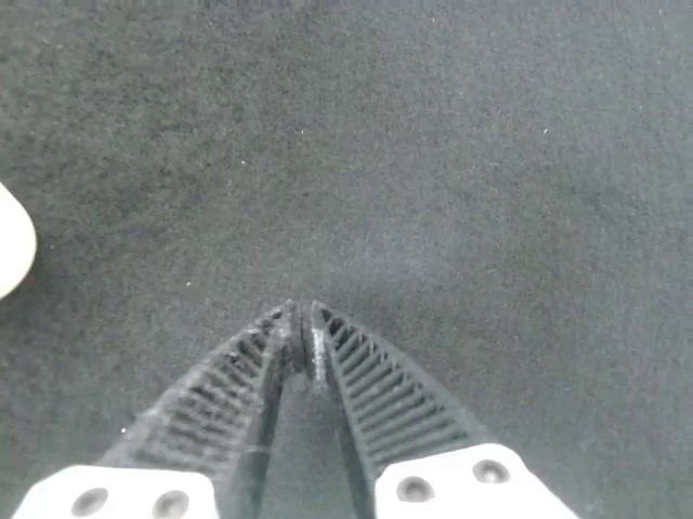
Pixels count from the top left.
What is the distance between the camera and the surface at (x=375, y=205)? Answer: 6.7 inches.
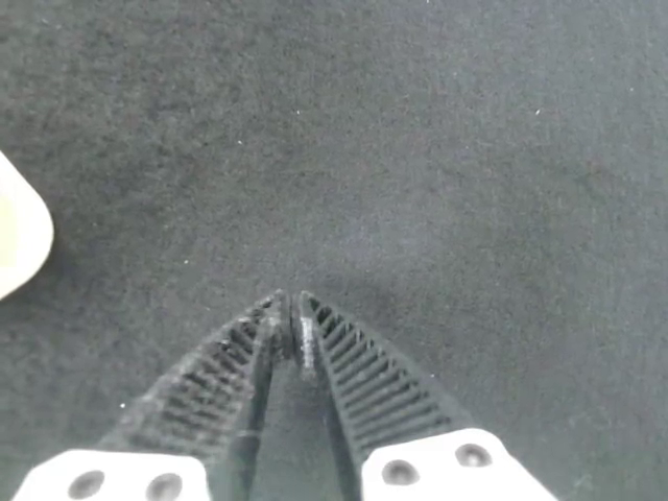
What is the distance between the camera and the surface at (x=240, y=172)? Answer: 6.2 inches.
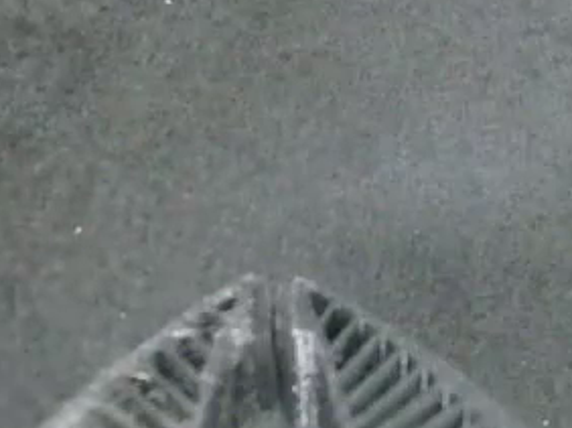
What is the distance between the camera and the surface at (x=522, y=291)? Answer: 6.5 inches.
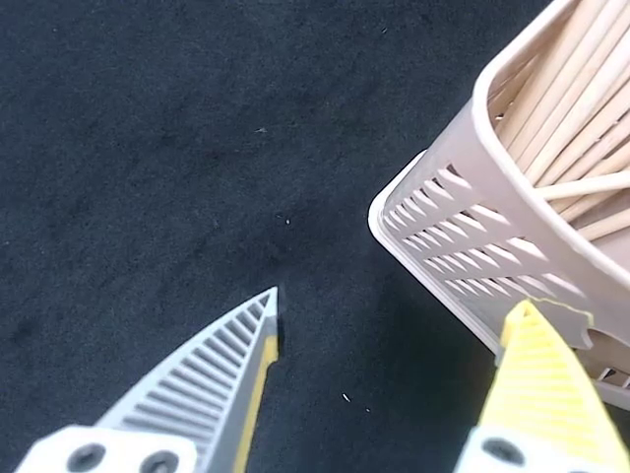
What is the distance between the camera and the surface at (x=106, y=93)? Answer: 10.8 inches.
